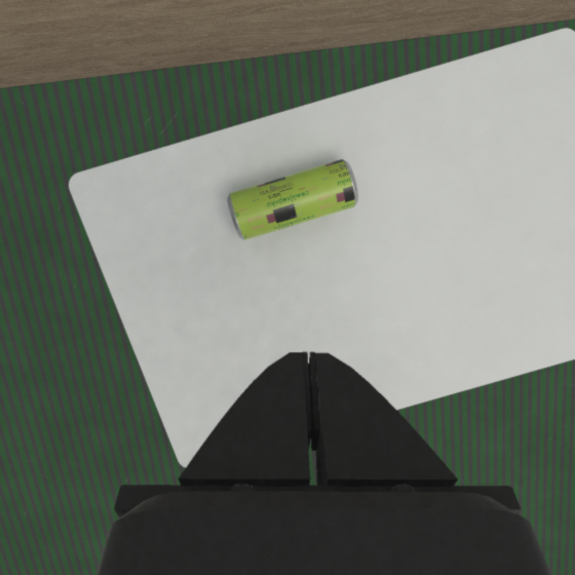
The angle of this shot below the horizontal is 77 deg.
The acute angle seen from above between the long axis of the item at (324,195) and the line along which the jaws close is 18 deg.
